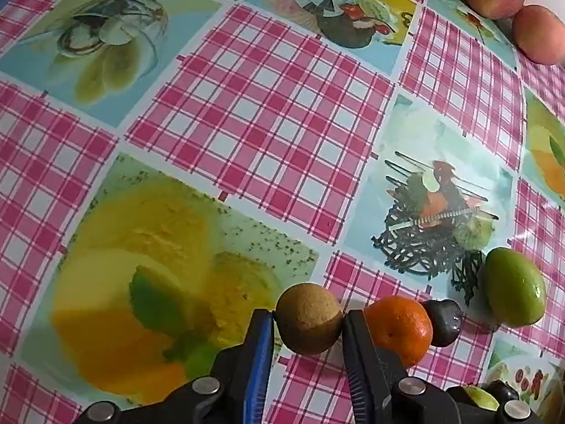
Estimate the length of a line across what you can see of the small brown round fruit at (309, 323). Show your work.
True span: about 2.6 cm
Edges: (309, 283), (309, 354)
Span in the image = 354 - 283 = 71 px
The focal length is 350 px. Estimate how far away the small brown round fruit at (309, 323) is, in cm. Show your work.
Distance from the camera = focal length * true span / span in the image = 350 * 2.6 / 71 = 12.8 cm
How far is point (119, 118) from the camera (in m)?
0.162
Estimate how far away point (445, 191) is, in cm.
21.4
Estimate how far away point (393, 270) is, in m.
0.189
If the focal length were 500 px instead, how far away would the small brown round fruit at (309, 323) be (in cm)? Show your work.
Distance from the camera = focal length * true span / span in the image = 500 * 2.6 / 71 = 18.3 cm
